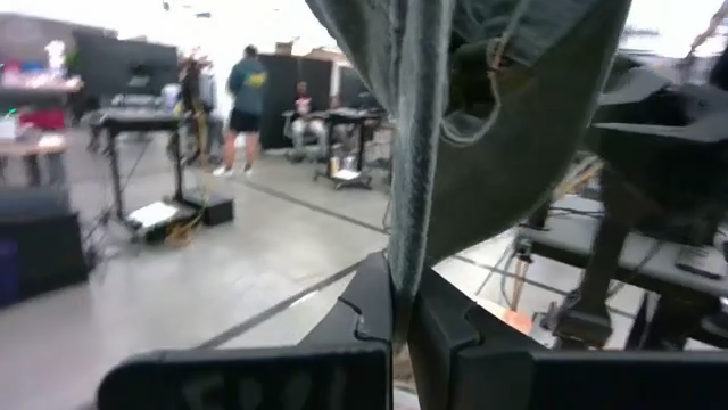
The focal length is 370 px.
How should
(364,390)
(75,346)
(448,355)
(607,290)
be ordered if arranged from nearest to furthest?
1. (364,390)
2. (448,355)
3. (607,290)
4. (75,346)

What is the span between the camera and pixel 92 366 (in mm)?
1732

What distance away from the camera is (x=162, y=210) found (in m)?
3.341

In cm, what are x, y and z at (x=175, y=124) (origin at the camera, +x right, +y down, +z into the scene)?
(-157.6, -68.9, 301.2)

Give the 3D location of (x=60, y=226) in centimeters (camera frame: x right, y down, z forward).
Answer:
(-192.7, 11.0, 228.9)

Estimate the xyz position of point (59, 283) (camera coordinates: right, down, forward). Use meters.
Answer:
(-1.988, 0.481, 2.353)

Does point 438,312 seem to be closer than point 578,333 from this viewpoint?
Yes

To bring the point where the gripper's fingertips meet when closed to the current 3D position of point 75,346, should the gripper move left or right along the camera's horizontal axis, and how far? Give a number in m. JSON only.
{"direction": "left", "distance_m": 1.477}

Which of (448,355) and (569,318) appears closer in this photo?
(448,355)

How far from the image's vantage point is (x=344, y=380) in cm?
3.6

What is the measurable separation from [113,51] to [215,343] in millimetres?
2248

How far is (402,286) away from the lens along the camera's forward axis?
8.9cm

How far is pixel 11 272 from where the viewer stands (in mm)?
2140

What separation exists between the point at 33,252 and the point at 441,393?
295.7 cm

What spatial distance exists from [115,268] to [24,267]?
1.611ft

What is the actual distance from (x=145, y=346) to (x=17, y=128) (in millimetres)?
1611

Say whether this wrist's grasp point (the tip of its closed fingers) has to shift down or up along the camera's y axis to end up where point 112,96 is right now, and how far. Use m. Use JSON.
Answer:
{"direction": "up", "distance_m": 0.869}

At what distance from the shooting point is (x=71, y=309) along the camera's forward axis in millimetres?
2087

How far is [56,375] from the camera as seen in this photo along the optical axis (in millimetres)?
1648

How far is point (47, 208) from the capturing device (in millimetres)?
2220

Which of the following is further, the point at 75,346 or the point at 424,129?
the point at 75,346

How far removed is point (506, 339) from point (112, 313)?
2.612 metres

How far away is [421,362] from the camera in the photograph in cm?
7.9

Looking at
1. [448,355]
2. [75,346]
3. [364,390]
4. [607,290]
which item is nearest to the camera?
[364,390]

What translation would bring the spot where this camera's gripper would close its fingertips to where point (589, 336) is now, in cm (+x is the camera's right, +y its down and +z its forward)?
(38.4, 20.8, 53.7)

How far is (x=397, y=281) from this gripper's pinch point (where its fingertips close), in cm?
2.4

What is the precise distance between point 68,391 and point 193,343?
546 millimetres
